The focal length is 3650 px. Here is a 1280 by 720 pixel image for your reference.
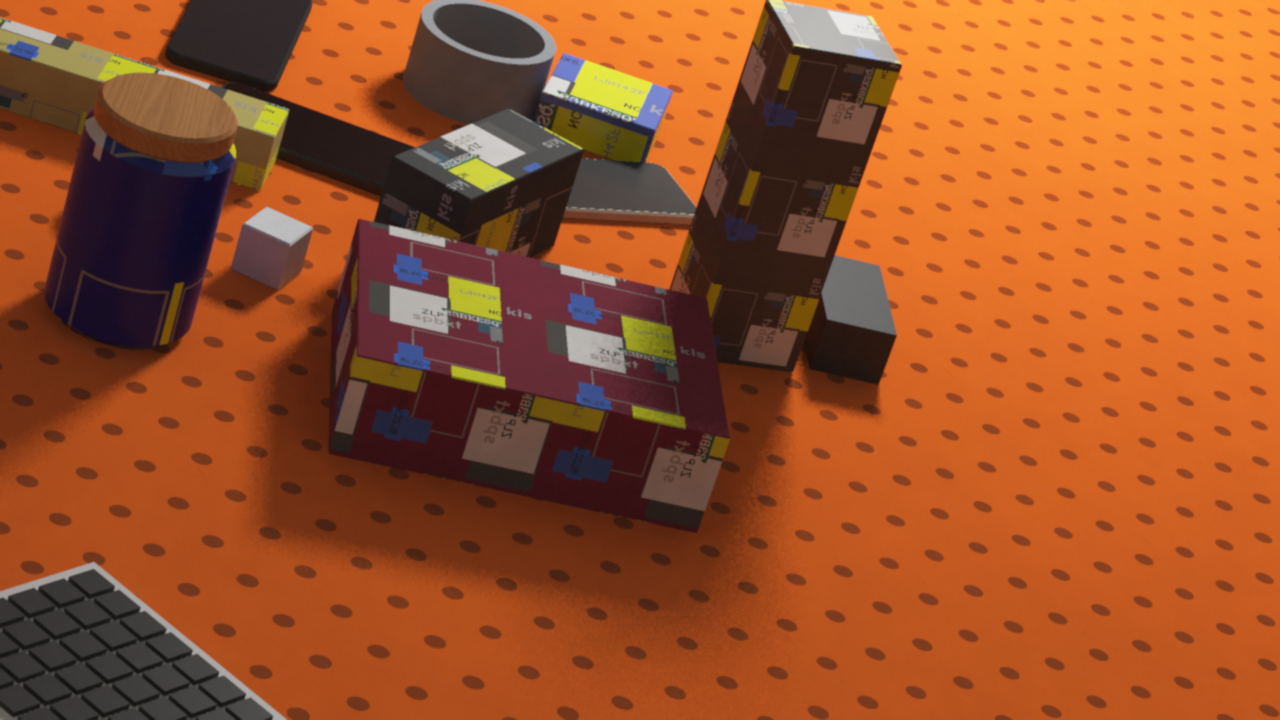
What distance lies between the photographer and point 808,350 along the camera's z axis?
2216mm

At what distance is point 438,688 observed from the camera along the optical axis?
179.3 cm

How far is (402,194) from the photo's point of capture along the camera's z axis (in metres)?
2.13

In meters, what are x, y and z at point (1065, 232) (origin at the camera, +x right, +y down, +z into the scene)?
(0.290, -0.087, 2.488)

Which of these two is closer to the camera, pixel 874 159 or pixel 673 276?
pixel 673 276

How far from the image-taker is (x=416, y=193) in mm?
2128

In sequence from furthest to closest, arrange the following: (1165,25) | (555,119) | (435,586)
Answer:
1. (1165,25)
2. (555,119)
3. (435,586)

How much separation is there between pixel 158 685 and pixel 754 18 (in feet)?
3.56

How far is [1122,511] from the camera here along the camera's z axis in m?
2.16

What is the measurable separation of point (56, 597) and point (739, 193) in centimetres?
55.4

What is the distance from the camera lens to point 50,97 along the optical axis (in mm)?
2185

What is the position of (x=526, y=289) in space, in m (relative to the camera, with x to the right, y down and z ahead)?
(-0.064, -0.040, 2.047)

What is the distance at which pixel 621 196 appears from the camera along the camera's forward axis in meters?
2.32

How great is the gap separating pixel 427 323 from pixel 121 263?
168 mm

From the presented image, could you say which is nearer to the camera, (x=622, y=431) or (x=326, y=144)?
(x=622, y=431)

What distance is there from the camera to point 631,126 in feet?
7.76

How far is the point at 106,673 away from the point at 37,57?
597 millimetres
